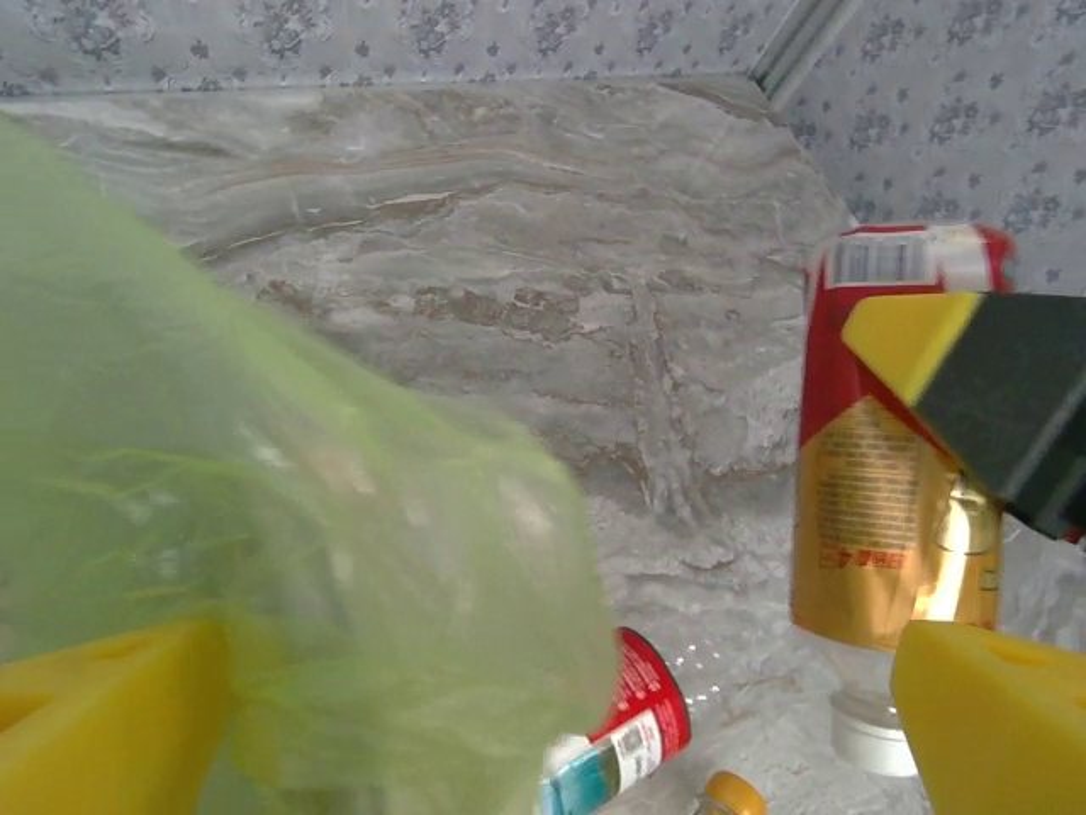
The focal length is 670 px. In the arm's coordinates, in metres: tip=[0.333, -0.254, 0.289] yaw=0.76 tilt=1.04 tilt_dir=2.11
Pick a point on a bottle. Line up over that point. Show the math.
Bottle: at (900, 535)
Going straight down, the gripper lands at: (358, 766)
Error right in the image ≈ 0.136 m
Error up in the image ≈ 0.056 m
Image right, in the arm's axes = (cos(yaw), sin(yaw)) = (cos(0.76), sin(0.76)) = (0.725, 0.689)
Image up, in the arm's axes = (-sin(yaw), cos(yaw)) = (-0.689, 0.725)
Move = error right · image right + error up · image up = 0.136 · (0.725, 0.689) + 0.056 · (-0.689, 0.725) = (0.060, 0.134) m
New position = tip + move = (0.333, -0.254) + (0.060, 0.134) = (0.393, -0.120) m
Distance to move = √(0.060² + 0.134²) = 0.147 m
Lined up to begin with (within 0.02 m)? 0.147 ≥ 0.02, so no
